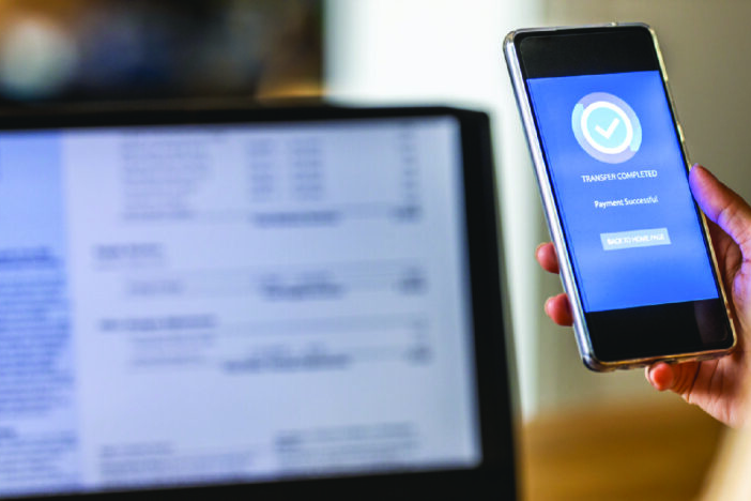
Q: Along the viewing direction, how far away is the point at <317, 195>, in inches?
A: 31
Q: Out of the smartphone and the point at <388, 342>, which one is the farther away?
A: point at <388, 342>
Q: Tell me how far it is between the point at <317, 195> and the smartphone at <618, 194>. Measure in inches.
A: 8
